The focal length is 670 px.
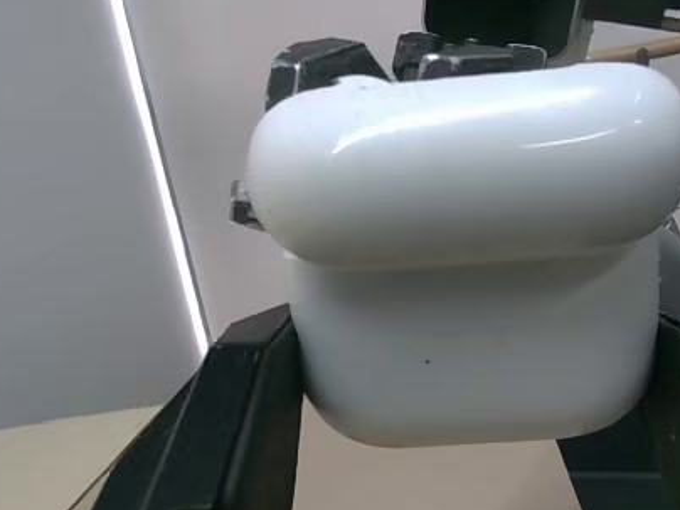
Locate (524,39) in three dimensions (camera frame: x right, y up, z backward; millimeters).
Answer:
(48, 56, -172)

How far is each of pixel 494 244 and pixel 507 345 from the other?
0.70 inches

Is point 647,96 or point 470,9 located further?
point 470,9

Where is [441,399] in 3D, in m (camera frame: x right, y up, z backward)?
(0.014, -0.020, -0.089)

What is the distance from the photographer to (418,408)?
89mm

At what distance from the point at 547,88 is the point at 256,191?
35 mm

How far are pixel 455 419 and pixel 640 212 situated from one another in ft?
0.123

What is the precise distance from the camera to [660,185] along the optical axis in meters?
0.070

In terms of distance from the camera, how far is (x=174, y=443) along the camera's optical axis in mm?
67

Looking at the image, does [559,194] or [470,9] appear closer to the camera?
[559,194]

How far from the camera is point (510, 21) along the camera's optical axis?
0.563 feet

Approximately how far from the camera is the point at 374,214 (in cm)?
7.2

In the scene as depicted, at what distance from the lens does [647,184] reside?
2.73 inches

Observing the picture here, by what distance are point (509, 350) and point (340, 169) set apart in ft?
0.111

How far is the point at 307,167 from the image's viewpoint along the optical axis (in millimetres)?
73

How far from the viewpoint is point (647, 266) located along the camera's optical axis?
3.22 inches

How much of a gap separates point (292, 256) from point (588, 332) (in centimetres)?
4.0

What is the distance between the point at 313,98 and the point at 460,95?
1.7cm

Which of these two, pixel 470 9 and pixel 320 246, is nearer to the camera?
pixel 320 246

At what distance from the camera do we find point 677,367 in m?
0.081

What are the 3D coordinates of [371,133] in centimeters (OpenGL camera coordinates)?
(0.3, 1.3, -7.2)
